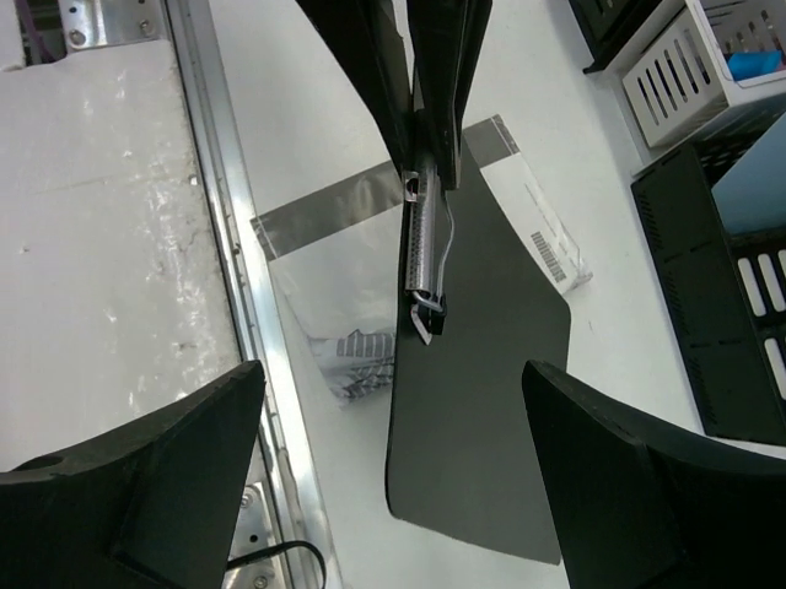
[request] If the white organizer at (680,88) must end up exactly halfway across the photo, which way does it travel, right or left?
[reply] left
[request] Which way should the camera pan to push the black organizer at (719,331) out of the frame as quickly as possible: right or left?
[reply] left
